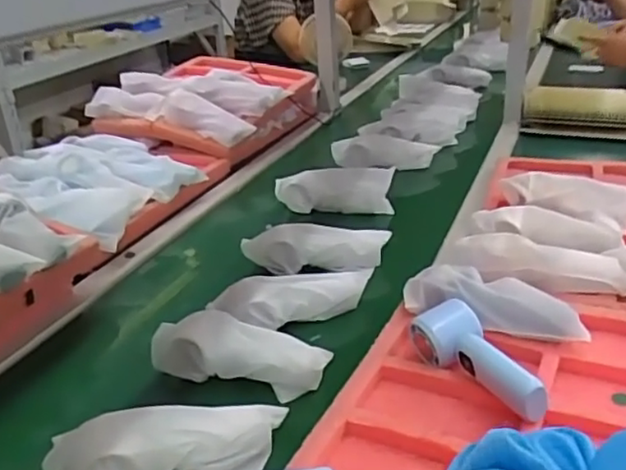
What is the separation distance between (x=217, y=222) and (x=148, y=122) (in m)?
0.24

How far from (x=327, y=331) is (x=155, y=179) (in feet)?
1.42

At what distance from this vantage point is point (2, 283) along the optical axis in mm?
691

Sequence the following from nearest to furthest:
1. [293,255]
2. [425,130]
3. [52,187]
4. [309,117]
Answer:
[293,255]
[52,187]
[425,130]
[309,117]

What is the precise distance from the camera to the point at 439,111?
1311 mm

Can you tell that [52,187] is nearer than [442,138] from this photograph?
Yes

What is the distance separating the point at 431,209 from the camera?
3.846ft

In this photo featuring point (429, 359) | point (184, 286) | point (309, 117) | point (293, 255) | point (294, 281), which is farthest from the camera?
point (309, 117)

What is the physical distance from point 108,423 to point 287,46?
169.2cm

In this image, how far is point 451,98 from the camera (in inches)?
55.18

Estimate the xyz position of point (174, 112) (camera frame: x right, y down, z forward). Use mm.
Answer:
(-261, -230, 1192)

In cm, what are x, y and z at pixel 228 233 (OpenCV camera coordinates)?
(-16.9, -0.2, 127.2)

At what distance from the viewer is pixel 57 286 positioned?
817 millimetres

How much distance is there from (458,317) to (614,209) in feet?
1.23

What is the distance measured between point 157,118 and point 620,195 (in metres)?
0.83

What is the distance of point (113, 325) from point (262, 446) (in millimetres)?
410

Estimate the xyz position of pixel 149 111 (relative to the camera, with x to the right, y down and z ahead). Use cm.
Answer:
(-32.1, -24.3, 124.4)

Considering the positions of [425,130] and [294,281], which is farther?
[425,130]

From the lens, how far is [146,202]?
1.02m

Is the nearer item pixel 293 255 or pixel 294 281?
pixel 294 281

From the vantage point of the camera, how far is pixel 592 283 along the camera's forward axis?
72.5 centimetres

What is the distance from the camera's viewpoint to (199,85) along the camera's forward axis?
1.26 meters

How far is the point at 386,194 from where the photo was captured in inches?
40.21
